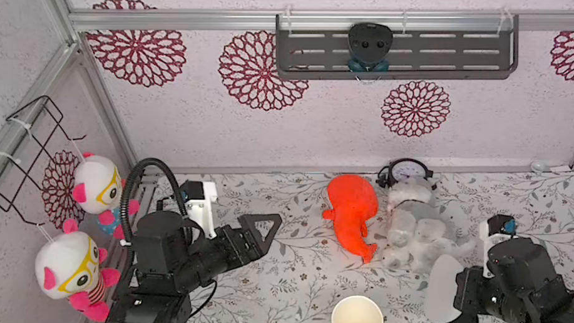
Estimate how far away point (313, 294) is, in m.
1.006
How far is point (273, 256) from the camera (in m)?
1.070
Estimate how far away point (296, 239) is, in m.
1.103
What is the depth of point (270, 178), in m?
1.230
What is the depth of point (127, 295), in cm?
60.2
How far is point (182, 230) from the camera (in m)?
0.605
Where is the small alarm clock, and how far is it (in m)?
(399, 169), 1.216 m
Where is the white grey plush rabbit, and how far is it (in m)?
(418, 237), 0.969 m
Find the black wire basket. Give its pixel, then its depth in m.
(17, 171), 0.769 m
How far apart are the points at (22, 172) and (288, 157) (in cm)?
62.7
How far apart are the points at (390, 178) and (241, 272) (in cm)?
44.0
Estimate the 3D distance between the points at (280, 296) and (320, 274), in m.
0.102
